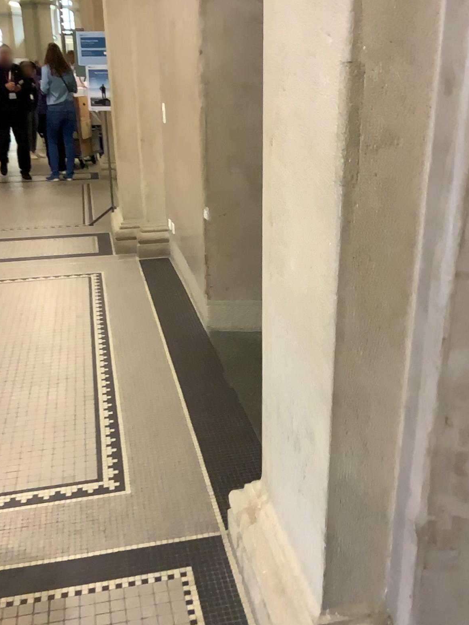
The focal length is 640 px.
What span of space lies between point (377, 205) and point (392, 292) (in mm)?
181

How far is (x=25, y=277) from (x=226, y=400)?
2540 millimetres

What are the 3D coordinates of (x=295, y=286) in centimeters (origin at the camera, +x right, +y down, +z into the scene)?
(14, -6, 149)

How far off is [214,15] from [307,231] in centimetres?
234

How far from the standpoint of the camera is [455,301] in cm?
120

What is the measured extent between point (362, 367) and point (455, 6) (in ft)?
2.22

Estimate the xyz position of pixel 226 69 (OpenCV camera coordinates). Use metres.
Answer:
(-0.04, -1.27, 3.38)

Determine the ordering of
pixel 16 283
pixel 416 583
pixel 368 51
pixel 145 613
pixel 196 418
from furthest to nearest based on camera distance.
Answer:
pixel 16 283, pixel 196 418, pixel 145 613, pixel 416 583, pixel 368 51

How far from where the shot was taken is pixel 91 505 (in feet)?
7.67

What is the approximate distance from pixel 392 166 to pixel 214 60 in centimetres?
245

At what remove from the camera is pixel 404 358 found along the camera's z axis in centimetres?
133

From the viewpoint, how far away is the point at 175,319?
401 centimetres

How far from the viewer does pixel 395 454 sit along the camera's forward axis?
4.64 ft

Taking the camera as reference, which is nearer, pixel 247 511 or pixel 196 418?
pixel 247 511

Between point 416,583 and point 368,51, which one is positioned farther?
point 416,583

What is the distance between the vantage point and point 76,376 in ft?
10.8

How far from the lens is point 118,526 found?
2.22 m

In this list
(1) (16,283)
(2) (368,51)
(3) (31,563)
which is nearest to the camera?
(2) (368,51)

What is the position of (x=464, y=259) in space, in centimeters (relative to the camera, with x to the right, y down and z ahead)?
(42, -10, 117)

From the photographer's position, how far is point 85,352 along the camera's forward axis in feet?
11.7

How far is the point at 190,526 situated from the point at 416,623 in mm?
933

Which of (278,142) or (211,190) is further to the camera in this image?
(211,190)

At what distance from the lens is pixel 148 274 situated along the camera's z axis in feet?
16.2
